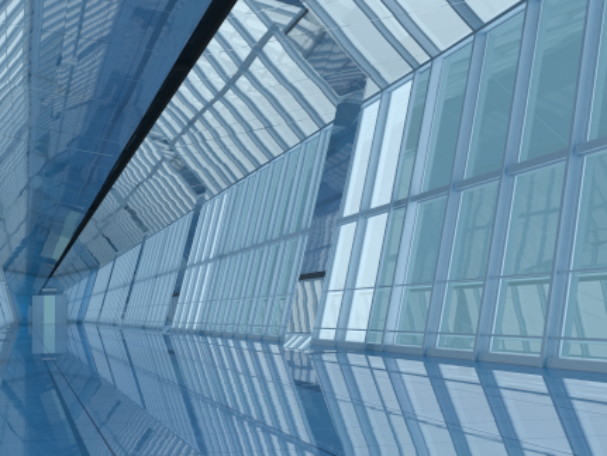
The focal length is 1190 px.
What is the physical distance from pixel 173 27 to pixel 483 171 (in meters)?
24.3

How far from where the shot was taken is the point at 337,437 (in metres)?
7.06

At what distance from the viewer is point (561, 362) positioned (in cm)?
1343

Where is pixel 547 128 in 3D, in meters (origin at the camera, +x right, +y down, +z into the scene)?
(7.06, -2.95, 36.39)

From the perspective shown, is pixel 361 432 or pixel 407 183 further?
pixel 407 183

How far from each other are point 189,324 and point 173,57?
2470 centimetres

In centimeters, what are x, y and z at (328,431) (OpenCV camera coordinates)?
(12, 108, 739)

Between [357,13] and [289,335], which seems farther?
[289,335]

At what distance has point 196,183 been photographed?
117 ft

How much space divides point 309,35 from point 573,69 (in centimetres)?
2401

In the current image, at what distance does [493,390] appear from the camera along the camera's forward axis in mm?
10409

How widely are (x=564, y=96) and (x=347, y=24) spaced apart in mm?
23383

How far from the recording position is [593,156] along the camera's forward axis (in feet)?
118

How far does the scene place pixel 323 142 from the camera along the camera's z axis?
1100 inches

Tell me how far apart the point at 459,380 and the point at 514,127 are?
5.18 meters

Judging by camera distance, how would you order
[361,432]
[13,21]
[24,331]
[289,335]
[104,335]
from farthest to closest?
[24,331] > [104,335] > [289,335] > [13,21] > [361,432]

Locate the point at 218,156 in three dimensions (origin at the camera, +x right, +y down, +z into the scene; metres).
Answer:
(-1.95, -1.62, 28.67)

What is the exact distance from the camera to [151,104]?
18.6 metres

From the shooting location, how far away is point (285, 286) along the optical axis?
48.2 meters

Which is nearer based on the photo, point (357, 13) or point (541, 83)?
point (357, 13)

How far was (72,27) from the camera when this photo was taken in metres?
13.7

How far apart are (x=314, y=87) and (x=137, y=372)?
22.6ft

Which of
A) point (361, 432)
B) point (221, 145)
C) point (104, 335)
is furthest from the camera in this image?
point (104, 335)
